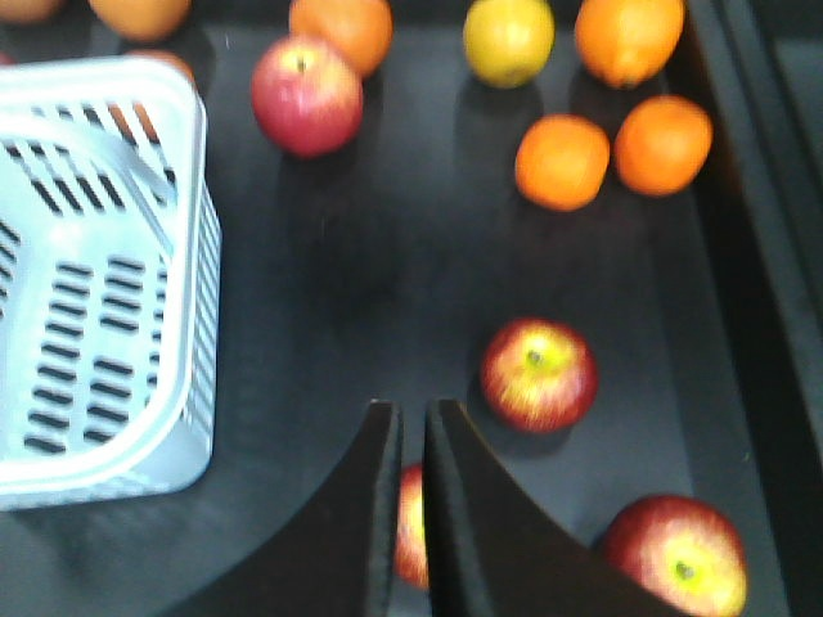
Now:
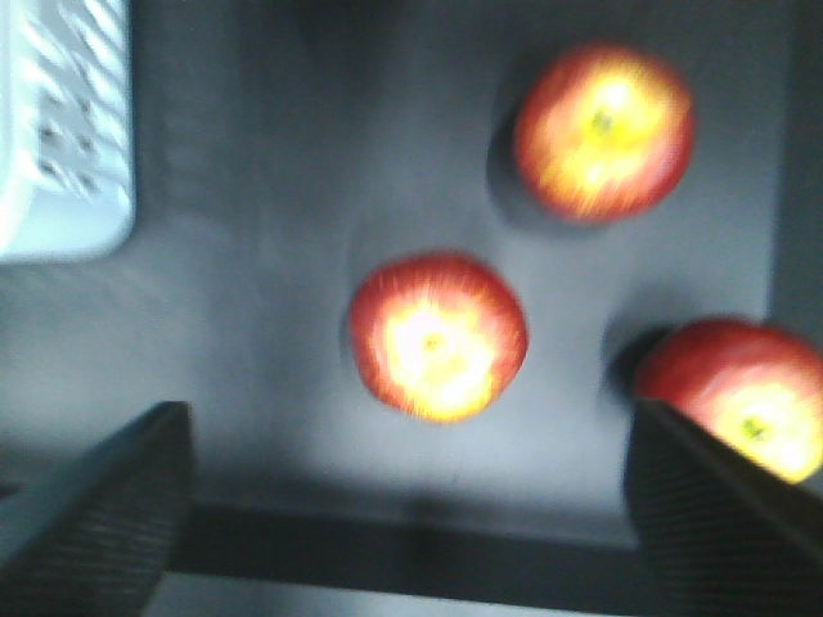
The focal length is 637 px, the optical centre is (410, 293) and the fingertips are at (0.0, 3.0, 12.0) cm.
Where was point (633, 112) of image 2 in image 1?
[552, 351]
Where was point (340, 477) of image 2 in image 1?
out of view
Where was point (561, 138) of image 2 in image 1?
[509, 369]
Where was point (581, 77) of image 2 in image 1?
[516, 335]
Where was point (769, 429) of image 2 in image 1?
[695, 568]
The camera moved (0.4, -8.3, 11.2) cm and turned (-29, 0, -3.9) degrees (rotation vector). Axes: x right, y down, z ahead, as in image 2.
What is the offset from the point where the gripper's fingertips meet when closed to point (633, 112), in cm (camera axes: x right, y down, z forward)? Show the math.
In image 1: (552, 351)
Lens distortion: small
Corrected for the turn = (552, 351) rotated by (29, 0, 3.9) degrees = (571, 23)
Disparity in y = 23 - 112 = -89 px
Pixels from centre = 23 - 293 = -270 px
Depth = (focal length * move down - pixels from centre * move ahead) / disparity = (637 * (-8.3) - (-270) * 11.2) / (-89) = (-5287.1 - (-3024)) / (-89) = -2263.1 / (-89) = 25.4 cm
Right of the camera = (x - centre x) * depth / focal length = (633 - 410) * 25.4 / 637 = 8.9 cm
Down from the camera = (y - centre y) * depth / focal length = (112 - 293) * 25.4 / 637 = -7.2 cm
Offset = (right, down, depth) - fingertips = (8.9, -7.2, 25.4) - (0.0, 3.0, 12.0) = (8.9, -10.2, 13.4) cm
If I closed now, would that point be between the fingertips? no
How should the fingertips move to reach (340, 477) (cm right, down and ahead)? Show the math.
In image 1: out of view, so can't triangulate
Depth: about 32.9 cm
Right of the camera = (x - centre x) * depth / focal length = (340 - 410) * 32.9 / 637 = -3.6 cm
Down from the camera = (y - centre y) * depth / focal length = (477 - 293) * 32.9 / 637 = 9.5 cm
Offset = (right, down, depth) - fingertips = (-3.6, 9.5, 32.9) - (0.0, 3.0, 12.0) = (-3.6, 6.5, 20.9) cm
If I closed now, would that point be between the fingertips? no
